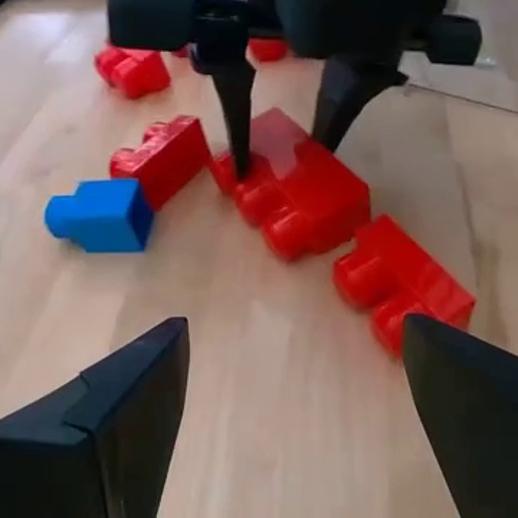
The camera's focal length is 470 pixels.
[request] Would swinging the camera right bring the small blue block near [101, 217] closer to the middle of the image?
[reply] No.
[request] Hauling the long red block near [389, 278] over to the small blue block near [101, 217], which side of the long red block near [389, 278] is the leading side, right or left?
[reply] Left.
